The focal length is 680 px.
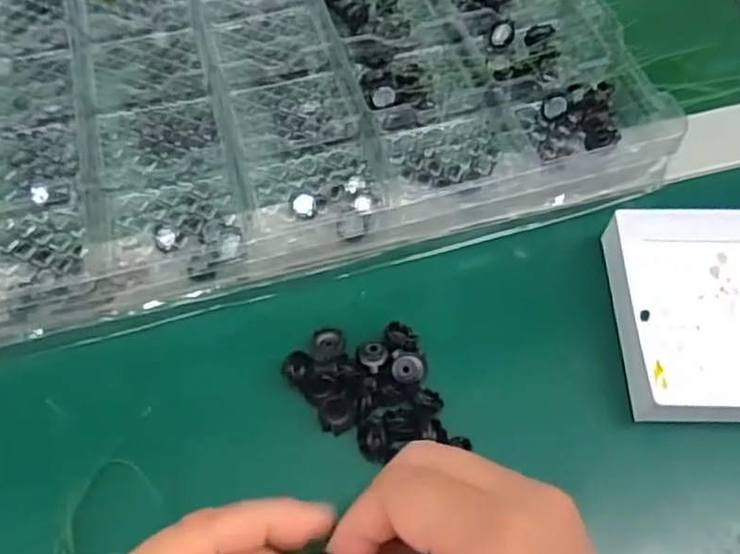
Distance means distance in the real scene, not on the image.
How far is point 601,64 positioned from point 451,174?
0.362ft

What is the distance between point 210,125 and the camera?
0.37 m

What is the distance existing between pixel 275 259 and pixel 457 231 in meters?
0.09

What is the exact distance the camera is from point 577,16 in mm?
395

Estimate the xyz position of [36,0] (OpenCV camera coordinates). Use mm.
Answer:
(-209, -174, 431)

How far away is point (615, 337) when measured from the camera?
1.060 ft

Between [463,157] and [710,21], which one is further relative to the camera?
[710,21]

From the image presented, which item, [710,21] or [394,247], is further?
[710,21]

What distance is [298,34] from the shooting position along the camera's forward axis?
16.31 inches

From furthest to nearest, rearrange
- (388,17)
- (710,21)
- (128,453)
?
(710,21)
(388,17)
(128,453)

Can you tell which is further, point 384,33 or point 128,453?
point 384,33

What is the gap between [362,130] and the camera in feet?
1.20

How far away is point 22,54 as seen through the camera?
40.7 cm

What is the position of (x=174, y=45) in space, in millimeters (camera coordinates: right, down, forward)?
(-118, -141, 415)

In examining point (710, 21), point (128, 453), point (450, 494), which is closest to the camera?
point (450, 494)

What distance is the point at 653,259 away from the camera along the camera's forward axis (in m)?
0.34

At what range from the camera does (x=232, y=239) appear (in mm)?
331

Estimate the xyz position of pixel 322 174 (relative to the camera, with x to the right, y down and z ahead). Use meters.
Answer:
(-0.024, -0.053, 0.352)

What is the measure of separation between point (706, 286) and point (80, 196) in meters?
0.32

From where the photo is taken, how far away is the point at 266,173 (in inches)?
13.72

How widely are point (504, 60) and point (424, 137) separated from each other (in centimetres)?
8.0

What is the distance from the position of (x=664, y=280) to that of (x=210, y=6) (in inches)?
12.32

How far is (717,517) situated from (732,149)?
0.696ft
